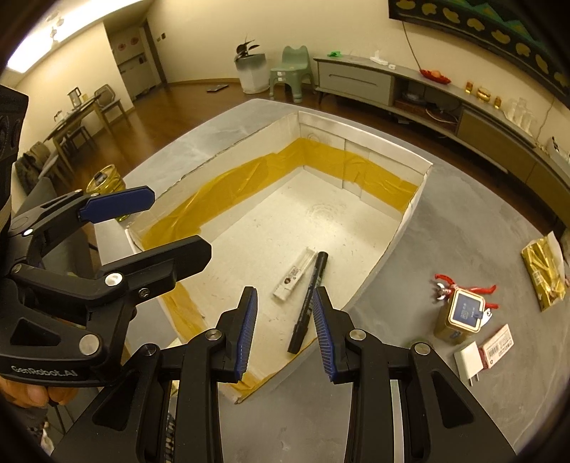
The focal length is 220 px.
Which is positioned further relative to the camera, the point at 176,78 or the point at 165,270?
the point at 176,78

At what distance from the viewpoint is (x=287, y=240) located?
1.037 ft

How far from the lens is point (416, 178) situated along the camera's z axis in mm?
238

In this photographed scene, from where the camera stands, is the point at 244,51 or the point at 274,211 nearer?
the point at 274,211

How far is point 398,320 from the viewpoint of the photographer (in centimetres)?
22.8

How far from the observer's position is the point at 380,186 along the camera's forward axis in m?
0.294

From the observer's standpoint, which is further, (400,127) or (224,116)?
(400,127)

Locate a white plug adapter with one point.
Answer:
(469, 360)

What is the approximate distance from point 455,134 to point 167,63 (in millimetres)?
5156

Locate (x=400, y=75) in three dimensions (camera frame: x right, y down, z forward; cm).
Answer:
(73.8, -99.7, 94.4)

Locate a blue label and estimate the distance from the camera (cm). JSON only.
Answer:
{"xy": [459, 317], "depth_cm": 16.8}

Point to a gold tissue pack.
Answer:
(542, 274)

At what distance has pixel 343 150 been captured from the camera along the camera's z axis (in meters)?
0.302

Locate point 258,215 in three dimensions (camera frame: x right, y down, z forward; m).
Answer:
(-0.037, -0.033, 0.351)

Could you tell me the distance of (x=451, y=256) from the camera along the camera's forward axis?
0.856 feet

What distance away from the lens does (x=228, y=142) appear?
0.519 meters

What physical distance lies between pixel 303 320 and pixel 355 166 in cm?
22.9

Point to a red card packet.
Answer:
[497, 347]

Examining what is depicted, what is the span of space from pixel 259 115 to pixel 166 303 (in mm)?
614

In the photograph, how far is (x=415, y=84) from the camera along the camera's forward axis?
1131 millimetres

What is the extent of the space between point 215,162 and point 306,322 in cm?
22.4
